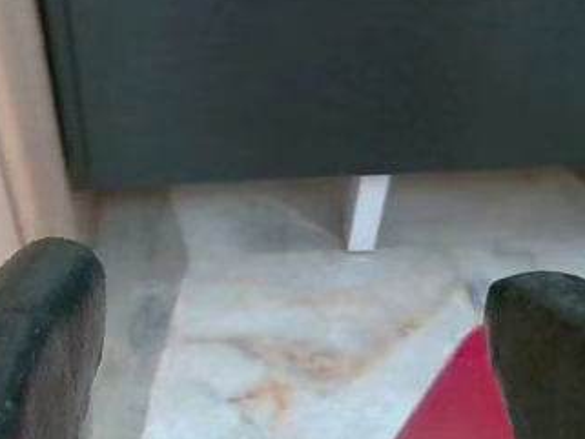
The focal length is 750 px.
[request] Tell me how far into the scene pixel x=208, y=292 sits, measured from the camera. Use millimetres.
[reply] 959 millimetres
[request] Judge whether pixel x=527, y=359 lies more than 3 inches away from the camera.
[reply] Yes
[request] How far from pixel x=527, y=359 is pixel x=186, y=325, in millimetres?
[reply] 843 millimetres
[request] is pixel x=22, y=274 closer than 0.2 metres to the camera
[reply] Yes
